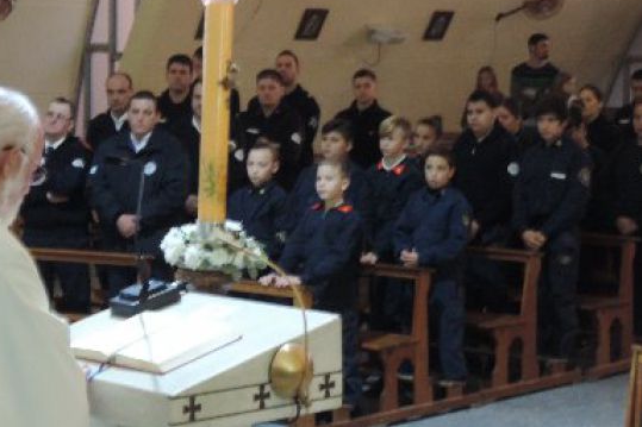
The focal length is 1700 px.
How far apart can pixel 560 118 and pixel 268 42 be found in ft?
11.1

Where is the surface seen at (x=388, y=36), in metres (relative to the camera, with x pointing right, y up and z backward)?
(0.49, 1.29, -12.33)

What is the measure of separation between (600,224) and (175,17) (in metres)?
3.21

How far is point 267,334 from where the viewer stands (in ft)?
11.9

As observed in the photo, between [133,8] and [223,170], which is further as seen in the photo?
[133,8]

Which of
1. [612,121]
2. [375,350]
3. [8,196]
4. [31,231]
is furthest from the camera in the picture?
[612,121]

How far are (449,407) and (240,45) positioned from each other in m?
4.38

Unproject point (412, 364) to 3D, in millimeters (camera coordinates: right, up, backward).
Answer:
(417, -689, -7770)

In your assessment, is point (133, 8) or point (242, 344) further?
point (133, 8)

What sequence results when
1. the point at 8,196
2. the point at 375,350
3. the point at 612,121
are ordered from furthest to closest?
the point at 612,121
the point at 375,350
the point at 8,196

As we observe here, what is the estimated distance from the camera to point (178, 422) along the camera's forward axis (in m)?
3.37

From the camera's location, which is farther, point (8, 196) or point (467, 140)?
point (467, 140)

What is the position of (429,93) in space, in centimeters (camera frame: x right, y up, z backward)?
(85, 94, -1331)

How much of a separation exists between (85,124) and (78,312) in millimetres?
3345

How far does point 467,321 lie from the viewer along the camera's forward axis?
815 centimetres

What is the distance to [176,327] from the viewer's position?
3664mm

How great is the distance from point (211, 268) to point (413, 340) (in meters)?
3.59

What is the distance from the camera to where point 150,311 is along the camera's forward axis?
12.4 feet

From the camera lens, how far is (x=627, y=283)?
29.0 feet

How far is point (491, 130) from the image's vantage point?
8.86 meters

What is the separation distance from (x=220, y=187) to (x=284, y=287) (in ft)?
12.1

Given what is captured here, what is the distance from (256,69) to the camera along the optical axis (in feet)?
38.8

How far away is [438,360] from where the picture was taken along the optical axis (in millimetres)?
8268
